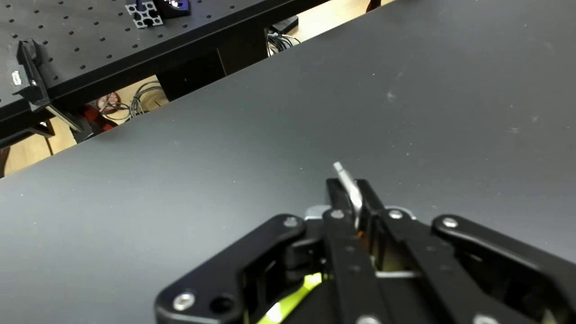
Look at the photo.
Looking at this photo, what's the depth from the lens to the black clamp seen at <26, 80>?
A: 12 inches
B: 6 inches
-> A: 12 inches
